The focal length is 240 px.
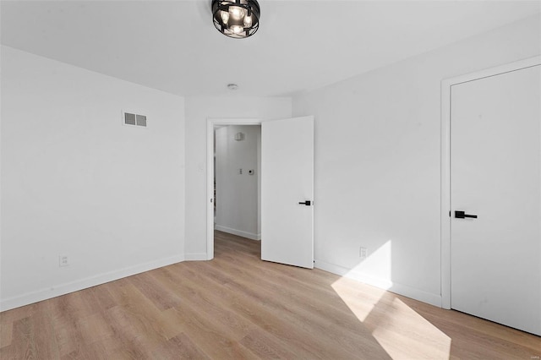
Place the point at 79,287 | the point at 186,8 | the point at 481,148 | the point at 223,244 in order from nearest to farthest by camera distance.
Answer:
the point at 186,8
the point at 481,148
the point at 79,287
the point at 223,244

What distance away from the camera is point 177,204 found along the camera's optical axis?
3.61 m

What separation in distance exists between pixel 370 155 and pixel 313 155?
30.0 inches

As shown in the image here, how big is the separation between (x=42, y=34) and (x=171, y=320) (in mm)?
2715

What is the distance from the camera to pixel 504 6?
1.78 meters

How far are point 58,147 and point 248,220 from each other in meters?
3.24

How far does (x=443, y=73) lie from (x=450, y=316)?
2257mm

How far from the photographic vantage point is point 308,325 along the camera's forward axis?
6.65 feet

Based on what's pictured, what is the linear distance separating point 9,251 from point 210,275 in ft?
6.41

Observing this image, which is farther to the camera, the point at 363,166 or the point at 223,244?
the point at 223,244

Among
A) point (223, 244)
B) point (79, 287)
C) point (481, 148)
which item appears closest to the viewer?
point (481, 148)

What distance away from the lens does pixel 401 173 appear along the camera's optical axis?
8.50 ft

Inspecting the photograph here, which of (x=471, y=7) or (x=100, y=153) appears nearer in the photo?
(x=471, y=7)

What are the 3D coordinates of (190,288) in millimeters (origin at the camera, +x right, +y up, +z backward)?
(-900, -1224, -2709)

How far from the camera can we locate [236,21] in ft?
5.77

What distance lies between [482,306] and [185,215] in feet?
11.7

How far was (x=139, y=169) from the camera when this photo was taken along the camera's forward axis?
126 inches

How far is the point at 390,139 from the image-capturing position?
2668 millimetres

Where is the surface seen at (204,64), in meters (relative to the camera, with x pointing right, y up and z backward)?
(-0.73, 1.26, -2.63)

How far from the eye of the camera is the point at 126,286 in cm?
275

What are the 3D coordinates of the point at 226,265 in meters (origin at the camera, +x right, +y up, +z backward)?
(-0.63, -1.21, -3.40)

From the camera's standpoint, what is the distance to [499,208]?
204cm

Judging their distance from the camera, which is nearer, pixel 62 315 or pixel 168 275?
pixel 62 315
